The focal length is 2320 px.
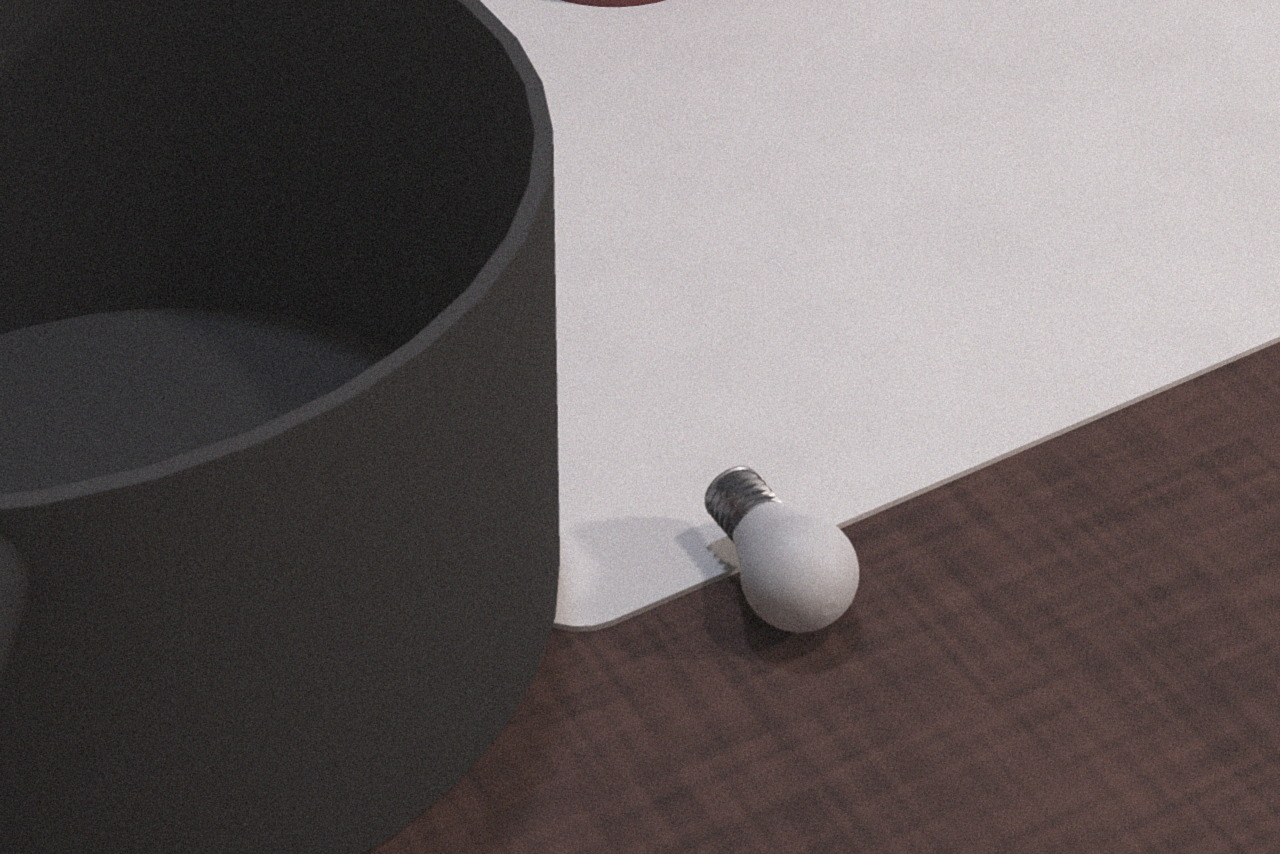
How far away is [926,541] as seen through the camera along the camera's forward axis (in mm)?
438

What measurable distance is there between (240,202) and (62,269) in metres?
0.041

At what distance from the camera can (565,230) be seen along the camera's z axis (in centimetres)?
51.4

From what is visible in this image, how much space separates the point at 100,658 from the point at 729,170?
0.799ft

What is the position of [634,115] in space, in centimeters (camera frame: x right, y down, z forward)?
(-0.1, -7.4, 54.9)

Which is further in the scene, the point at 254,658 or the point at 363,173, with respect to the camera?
the point at 363,173

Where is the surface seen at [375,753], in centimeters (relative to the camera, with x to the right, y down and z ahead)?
(-4.2, 5.2, 36.8)

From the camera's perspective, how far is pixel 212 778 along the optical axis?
35.0cm

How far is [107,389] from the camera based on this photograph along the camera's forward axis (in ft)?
1.533

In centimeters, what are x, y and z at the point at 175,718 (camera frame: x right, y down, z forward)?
(-6.8, 4.3, 33.9)

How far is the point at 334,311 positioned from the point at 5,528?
177 millimetres

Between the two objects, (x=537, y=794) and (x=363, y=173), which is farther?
(x=363, y=173)

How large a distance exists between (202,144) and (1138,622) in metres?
0.204

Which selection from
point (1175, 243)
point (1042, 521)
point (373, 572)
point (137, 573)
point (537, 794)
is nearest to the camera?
point (137, 573)

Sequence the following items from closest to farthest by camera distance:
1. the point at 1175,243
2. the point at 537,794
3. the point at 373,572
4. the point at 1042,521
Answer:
the point at 373,572 → the point at 537,794 → the point at 1042,521 → the point at 1175,243

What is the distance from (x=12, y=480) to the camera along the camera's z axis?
0.447 meters

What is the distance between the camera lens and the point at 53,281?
0.479 metres

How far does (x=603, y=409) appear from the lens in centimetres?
46.6

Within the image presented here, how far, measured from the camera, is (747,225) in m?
0.514

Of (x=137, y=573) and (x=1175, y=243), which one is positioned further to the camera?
(x=1175, y=243)

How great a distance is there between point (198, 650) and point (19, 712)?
0.088 ft

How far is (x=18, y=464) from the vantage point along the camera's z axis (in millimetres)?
450
